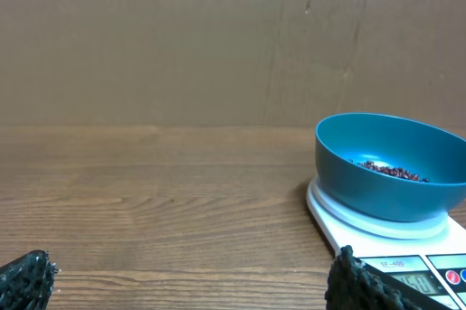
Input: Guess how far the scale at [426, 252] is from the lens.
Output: 11.5 in
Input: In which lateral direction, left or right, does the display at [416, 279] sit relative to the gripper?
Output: right
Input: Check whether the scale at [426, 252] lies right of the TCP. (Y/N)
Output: Y
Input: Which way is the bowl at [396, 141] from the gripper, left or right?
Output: right
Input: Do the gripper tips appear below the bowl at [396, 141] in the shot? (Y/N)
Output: Y
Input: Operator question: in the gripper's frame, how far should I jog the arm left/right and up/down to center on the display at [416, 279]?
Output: 8.1 in right; 5.6 in down
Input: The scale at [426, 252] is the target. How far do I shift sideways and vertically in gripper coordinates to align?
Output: 9.2 in right; 5.4 in down
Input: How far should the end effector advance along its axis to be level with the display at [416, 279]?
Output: 4.9 in
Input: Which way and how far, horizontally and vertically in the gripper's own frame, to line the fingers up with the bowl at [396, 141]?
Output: 10.5 in right; 2.8 in down
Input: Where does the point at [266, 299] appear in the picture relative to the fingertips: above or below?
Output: below
